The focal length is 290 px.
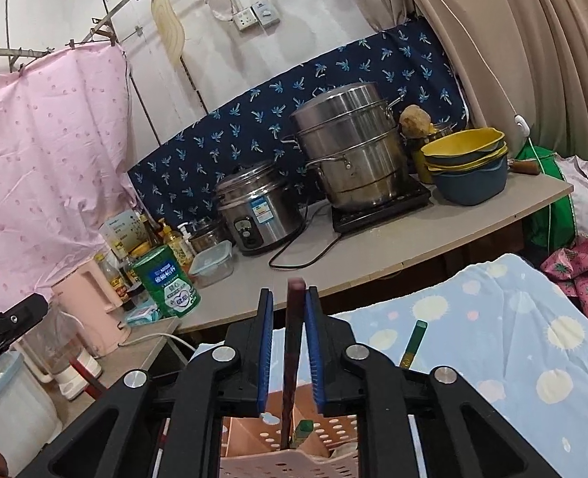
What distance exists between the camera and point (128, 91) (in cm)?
109.2

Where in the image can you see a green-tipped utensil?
[412, 345]

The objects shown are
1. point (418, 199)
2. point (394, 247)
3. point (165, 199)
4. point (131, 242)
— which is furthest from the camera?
point (165, 199)

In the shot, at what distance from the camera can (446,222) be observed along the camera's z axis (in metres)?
0.596

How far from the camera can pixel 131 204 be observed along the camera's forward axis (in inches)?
46.86

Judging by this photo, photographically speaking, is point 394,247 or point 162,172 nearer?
point 394,247

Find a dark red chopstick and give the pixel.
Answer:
[292,361]

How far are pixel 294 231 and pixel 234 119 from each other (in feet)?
1.635

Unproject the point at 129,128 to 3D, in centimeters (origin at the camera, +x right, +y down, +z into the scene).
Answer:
(-78.7, -52.2, 114.3)

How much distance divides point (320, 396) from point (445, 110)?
1031 millimetres

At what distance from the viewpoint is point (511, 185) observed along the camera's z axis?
58.5 cm

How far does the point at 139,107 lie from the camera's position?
112.9 centimetres

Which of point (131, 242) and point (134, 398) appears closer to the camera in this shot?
point (134, 398)

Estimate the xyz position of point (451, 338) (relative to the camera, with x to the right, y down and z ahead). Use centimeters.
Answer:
(22.4, 14.3, 34.9)

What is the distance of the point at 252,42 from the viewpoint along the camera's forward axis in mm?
990

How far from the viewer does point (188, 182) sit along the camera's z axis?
1159mm

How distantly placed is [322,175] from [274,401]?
62.0cm

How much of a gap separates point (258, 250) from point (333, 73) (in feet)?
2.252

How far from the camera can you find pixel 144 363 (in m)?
0.523
